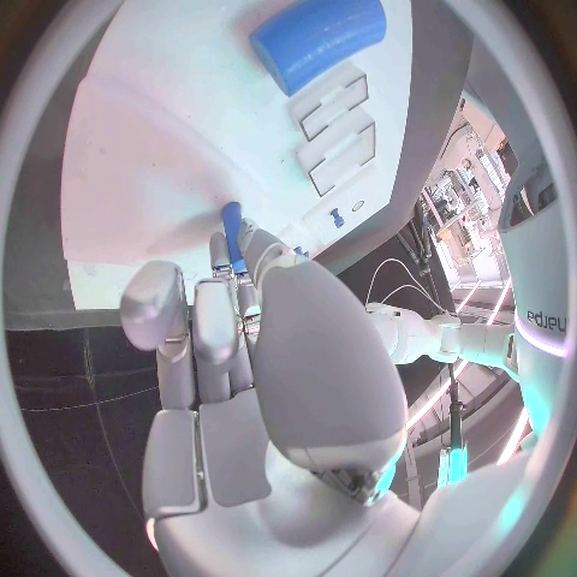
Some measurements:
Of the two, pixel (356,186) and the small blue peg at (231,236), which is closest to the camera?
small blue peg at (231,236)
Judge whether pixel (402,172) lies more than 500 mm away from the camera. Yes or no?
No.
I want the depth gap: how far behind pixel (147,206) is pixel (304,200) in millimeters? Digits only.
86
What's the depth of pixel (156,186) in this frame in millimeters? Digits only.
81
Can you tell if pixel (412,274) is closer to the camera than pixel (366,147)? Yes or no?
No.
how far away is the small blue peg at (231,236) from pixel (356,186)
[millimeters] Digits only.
169
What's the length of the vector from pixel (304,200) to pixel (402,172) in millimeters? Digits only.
193
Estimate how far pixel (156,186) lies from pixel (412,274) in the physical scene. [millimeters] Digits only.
856
